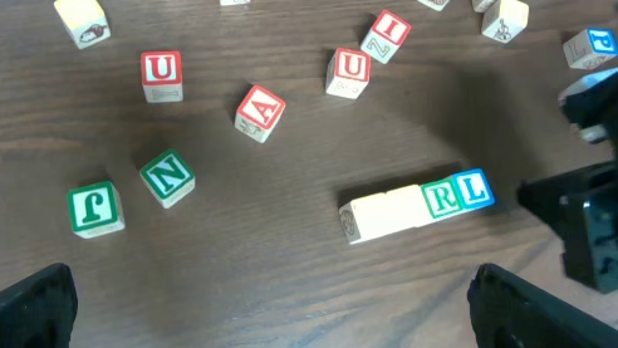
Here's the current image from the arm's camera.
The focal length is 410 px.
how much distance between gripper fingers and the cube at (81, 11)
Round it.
Distance is 31cm.
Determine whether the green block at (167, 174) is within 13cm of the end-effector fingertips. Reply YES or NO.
NO
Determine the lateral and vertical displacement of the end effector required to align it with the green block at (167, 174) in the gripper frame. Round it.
Move the gripper 7cm to the left and 7cm down.
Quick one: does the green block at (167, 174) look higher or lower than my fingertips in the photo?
The green block at (167, 174) is higher in the photo.
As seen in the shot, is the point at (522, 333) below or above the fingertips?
In the shot, the point at (522, 333) is below the fingertips.
